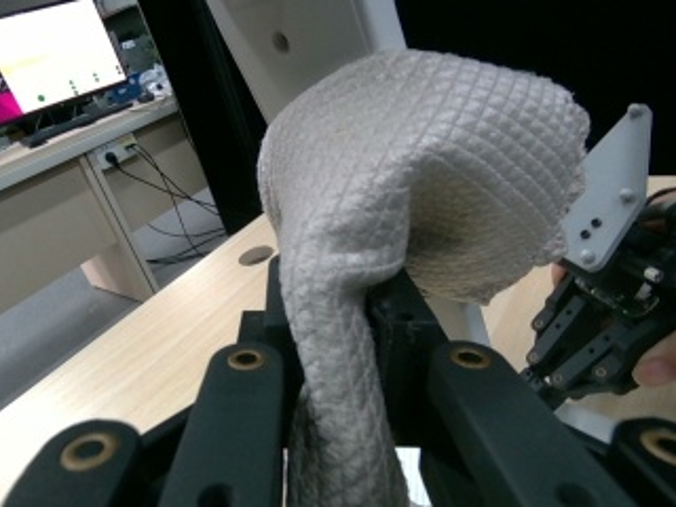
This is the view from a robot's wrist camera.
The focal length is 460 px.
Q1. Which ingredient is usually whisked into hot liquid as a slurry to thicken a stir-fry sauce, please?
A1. Cornstarch

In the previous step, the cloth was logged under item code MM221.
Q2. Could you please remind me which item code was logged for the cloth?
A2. MM221

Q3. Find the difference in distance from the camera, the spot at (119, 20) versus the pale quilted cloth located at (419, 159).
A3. 524.1 centimeters farther.

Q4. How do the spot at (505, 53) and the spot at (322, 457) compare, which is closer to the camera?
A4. The spot at (322, 457) is closest.

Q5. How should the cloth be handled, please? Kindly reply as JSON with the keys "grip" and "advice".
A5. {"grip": "gentle but secure", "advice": "Move slowly so the loose end does not snag on the other equipment."}

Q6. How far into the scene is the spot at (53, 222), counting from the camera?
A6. I'd say 149.6 centimeters.

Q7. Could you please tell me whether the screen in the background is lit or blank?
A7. It is lit.

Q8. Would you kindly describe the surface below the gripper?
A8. It is a light tabletop with a wood-grain look.

